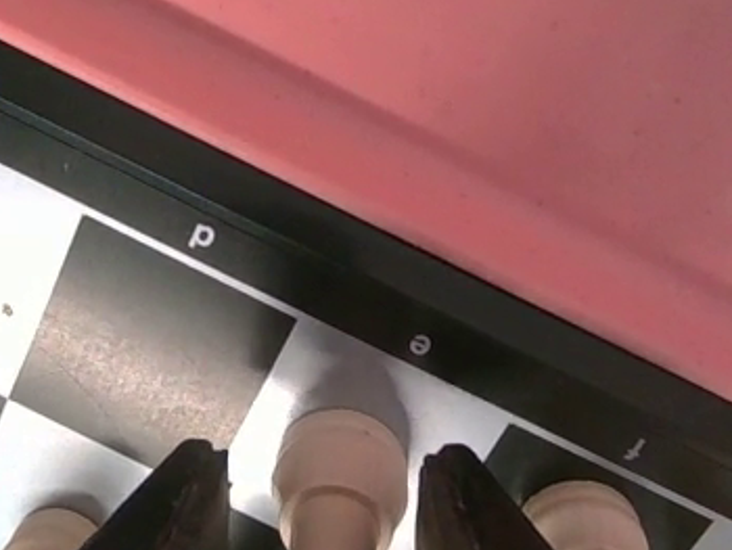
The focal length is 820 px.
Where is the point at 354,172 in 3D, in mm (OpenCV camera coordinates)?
(-2, -13, 106)

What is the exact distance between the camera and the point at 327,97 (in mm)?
110

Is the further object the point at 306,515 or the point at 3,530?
the point at 3,530

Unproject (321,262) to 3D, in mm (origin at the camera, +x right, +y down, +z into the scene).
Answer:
(-6, -2, 106)

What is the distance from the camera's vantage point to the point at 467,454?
0.293 feet

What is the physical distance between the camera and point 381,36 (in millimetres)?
108

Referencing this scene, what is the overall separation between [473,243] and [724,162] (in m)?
0.037

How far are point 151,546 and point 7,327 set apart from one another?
5.7cm

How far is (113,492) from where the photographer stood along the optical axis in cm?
12.1

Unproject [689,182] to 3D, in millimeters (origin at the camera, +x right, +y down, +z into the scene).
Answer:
(44, -13, 114)

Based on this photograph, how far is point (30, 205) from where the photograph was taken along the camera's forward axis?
0.346 ft

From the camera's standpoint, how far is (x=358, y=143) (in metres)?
0.109

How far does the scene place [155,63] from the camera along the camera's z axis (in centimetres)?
10.3

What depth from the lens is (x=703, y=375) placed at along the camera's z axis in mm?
111

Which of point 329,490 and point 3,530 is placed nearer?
point 329,490

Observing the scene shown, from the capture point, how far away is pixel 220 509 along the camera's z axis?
92mm

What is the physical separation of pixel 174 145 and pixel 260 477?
0.049 metres

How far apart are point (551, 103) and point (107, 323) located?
6.7 centimetres

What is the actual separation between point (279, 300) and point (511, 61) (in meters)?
0.044

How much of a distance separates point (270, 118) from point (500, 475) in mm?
58
